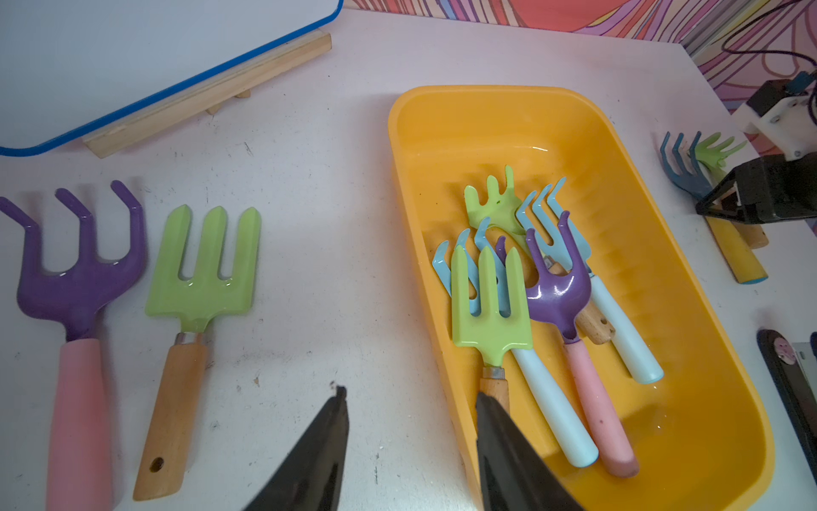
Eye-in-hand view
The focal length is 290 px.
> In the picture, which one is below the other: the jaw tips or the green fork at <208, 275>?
the jaw tips
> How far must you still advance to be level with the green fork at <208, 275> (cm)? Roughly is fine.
approx. 13 centimeters
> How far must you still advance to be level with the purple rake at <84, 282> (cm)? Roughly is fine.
approx. 11 centimeters
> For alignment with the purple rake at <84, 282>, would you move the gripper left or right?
left
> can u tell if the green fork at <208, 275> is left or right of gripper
left
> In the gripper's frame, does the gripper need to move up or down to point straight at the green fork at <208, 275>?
down
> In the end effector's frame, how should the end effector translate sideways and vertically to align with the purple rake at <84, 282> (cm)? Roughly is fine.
23 centimeters left, 2 centimeters down
